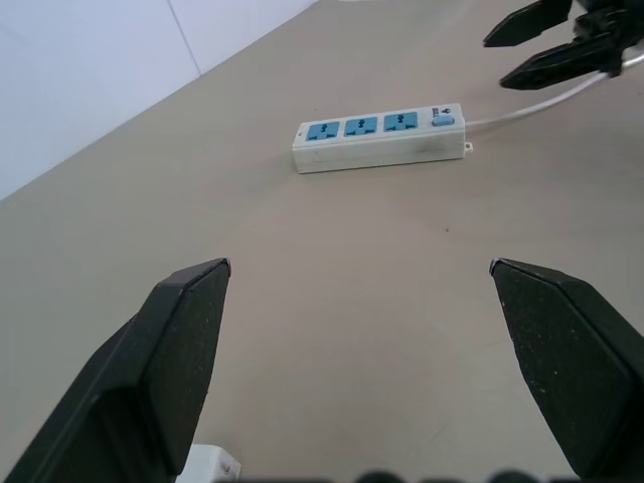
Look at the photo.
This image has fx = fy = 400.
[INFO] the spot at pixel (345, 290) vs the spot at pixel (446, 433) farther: spot at pixel (345, 290)
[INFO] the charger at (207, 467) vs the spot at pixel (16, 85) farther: spot at pixel (16, 85)
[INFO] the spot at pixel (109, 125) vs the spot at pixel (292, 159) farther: spot at pixel (109, 125)
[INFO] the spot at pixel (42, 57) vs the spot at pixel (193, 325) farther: spot at pixel (42, 57)
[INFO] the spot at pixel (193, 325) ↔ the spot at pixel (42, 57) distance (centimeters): 66
